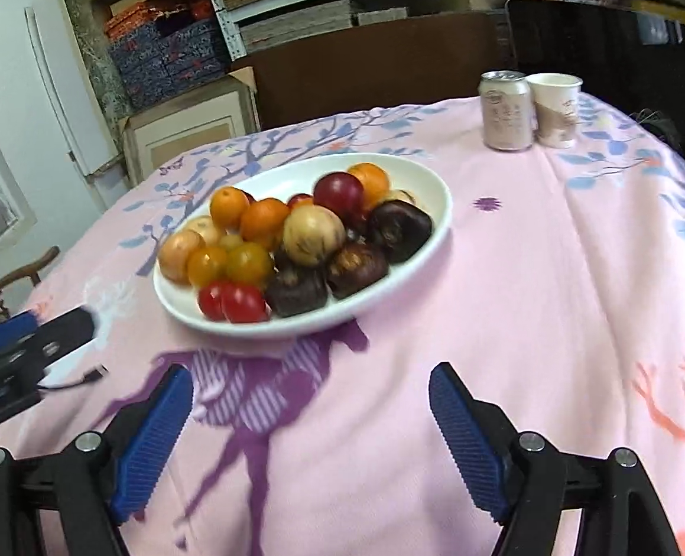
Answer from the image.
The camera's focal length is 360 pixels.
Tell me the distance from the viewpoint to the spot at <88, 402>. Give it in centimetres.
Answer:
22.6
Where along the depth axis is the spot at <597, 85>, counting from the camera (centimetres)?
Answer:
78.3
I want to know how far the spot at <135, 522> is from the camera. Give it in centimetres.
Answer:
15.0
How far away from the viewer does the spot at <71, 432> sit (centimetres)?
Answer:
20.3
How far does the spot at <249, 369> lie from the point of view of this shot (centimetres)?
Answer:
22.8
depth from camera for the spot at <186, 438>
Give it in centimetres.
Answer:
19.4
